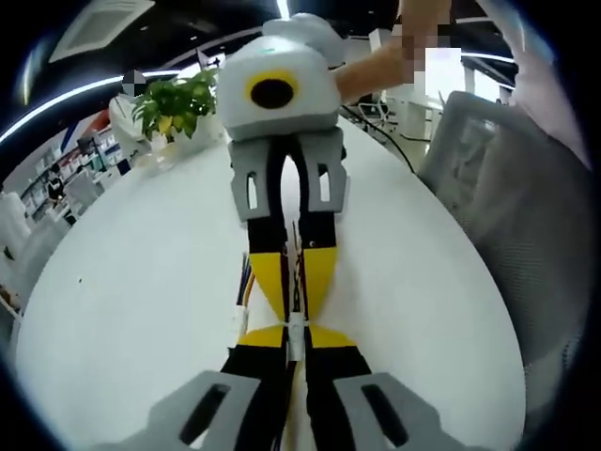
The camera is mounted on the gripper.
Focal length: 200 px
1. Estimate depth: pixel (455, 283).
0.131 metres
2. Which is the far one, pixel (245, 133) or pixel (409, 210)?
Pixel (409, 210)
3. Please compute the straight-line distance between pixel (147, 226) and pixel (244, 258).
0.222 metres
4. Which is the more distant of pixel (244, 258) and pixel (395, 116)?
Pixel (395, 116)
5. depth check: pixel (147, 226) vs pixel (340, 390), which is farther
Pixel (147, 226)
